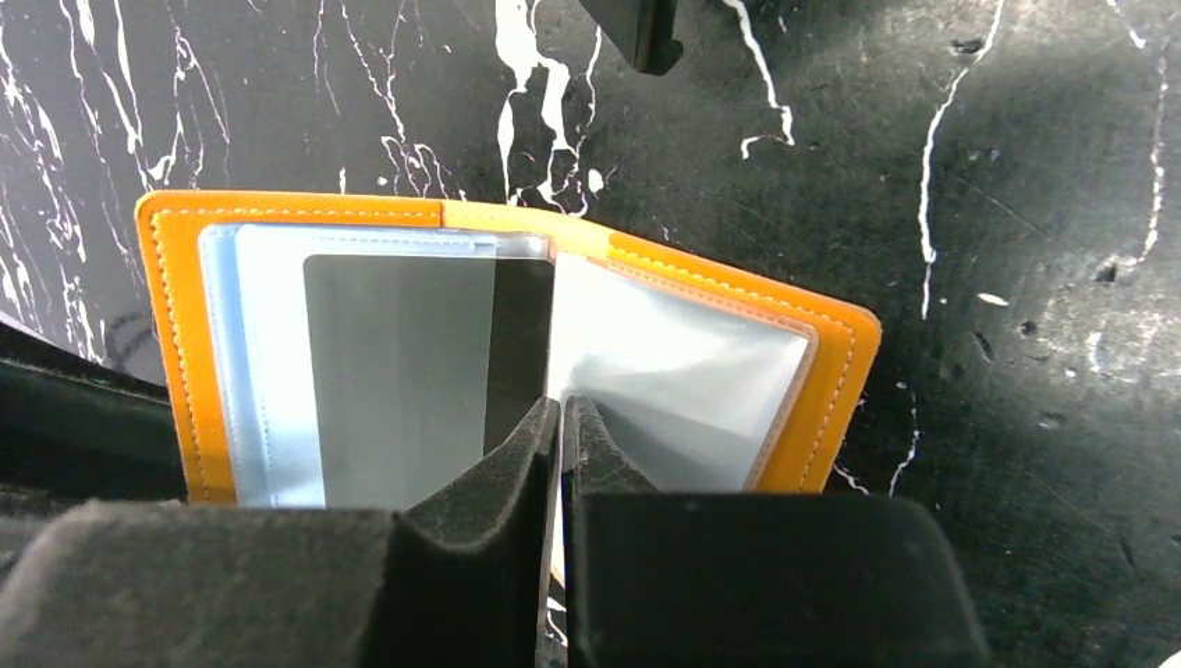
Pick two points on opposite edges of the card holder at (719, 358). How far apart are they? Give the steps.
Real span: about 13.6 cm
Edge pixels: (163, 346), (868, 366)
Apparent span = sqrt((868 - 163)^2 + (366 - 346)^2) = 705 px
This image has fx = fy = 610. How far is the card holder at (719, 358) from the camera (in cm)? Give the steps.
Depth = focal length * real span / apparent span = 610 * 13.6 / 705 = 11.8 cm
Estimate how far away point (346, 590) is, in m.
0.03
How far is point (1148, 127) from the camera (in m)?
0.08
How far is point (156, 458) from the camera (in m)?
0.15
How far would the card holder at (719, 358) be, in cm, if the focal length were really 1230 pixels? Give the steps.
Depth = focal length * real span / apparent span = 1230 * 13.6 / 705 = 23.7 cm
